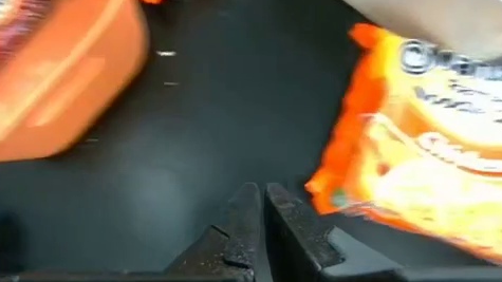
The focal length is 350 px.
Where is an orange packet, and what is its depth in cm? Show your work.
Position in the image: (448, 155)
Edge pixels: (431, 236), (481, 60)
Size in pixels = sqrt((481 - 431)**2 + (236 - 60)**2) = 183 px
True size ~ 10.0 cm
Distance from the camera = focal length * true size / size in pixels = 350 * 10.0 / 183 = 19.1 cm
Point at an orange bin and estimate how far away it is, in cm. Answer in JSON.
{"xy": [25, 71], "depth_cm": 24.4}
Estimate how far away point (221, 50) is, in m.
0.238
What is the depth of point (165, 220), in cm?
22.3
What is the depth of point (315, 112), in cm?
22.6
